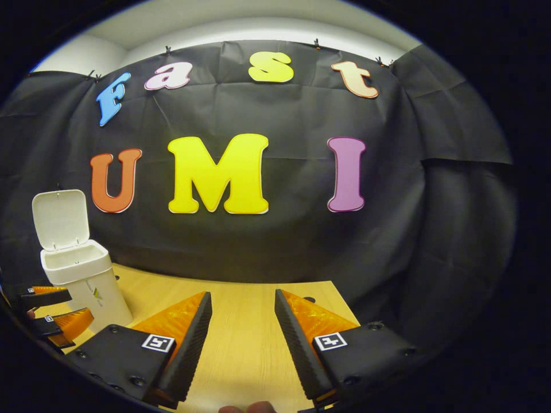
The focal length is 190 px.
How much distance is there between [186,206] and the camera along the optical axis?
1.966 feet

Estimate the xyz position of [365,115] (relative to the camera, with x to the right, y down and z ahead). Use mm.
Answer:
(404, -433, 627)

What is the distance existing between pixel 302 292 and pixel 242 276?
0.860 feet

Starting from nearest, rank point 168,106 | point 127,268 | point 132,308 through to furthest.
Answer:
point 132,308, point 168,106, point 127,268

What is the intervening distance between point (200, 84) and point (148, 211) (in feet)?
2.062

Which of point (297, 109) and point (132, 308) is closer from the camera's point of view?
point (132, 308)

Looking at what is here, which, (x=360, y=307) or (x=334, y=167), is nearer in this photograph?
(x=334, y=167)

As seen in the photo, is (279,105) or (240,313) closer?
(240,313)

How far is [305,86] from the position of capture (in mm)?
603

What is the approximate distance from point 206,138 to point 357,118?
60.4 centimetres

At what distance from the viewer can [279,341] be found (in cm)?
39.9

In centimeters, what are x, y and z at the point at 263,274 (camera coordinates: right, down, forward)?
(-4.2, 31.5, 70.6)

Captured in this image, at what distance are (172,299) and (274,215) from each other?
1.695 ft

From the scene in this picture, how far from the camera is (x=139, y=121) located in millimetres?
513

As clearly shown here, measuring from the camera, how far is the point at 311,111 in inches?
23.93

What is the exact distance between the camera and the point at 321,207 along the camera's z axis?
25.54 inches

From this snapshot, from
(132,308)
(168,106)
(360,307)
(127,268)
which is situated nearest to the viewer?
(132,308)

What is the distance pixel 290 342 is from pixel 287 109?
720 mm

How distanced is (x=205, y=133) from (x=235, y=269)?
0.600 metres

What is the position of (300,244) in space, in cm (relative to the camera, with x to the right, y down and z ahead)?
(9.7, 15.8, 67.5)

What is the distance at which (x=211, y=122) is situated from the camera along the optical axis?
572mm

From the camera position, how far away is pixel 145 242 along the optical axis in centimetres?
59.3

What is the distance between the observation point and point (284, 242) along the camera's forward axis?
666mm
